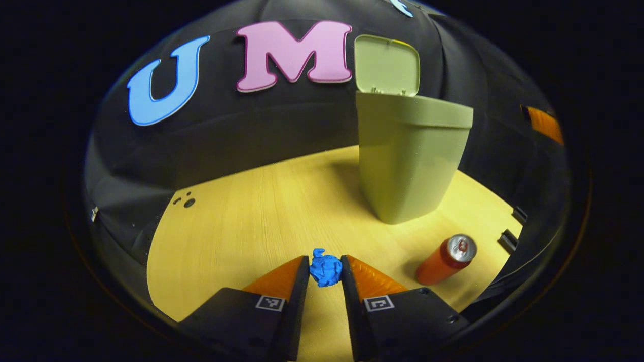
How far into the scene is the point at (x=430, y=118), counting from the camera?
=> 16.3 cm
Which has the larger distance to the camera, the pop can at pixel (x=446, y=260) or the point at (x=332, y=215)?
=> the point at (x=332, y=215)
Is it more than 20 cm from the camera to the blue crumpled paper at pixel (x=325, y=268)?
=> nope
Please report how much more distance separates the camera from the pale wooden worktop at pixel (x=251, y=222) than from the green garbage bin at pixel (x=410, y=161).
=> 13.4 cm
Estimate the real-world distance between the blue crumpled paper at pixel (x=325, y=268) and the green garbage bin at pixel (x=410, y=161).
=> 19.8 cm
